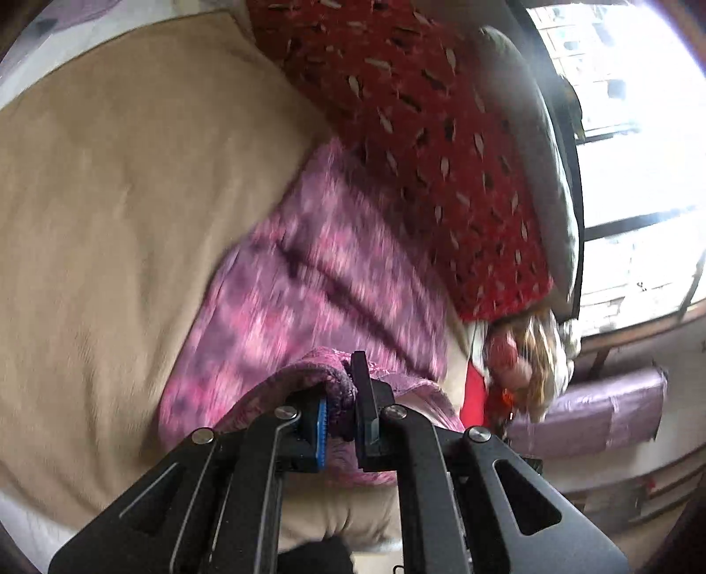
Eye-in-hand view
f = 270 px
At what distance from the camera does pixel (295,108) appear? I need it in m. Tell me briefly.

Pixel (295,108) is at a depth of 0.329 m.

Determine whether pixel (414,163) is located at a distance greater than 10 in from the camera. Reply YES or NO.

YES

